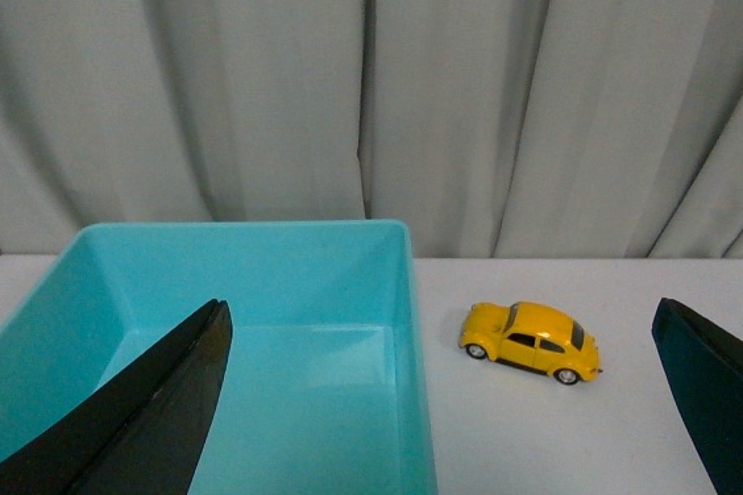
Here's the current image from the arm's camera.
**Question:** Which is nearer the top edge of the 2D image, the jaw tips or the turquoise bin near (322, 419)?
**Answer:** The jaw tips.

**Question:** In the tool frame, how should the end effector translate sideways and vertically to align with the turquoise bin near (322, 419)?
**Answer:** Left 54 mm, down 252 mm.

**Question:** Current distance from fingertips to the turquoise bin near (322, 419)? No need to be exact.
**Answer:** 304 mm.

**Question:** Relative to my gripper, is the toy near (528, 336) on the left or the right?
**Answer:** Right.

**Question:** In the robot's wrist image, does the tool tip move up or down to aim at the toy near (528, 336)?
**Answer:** Down.

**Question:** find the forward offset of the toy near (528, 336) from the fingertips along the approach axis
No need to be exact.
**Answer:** 210 mm.

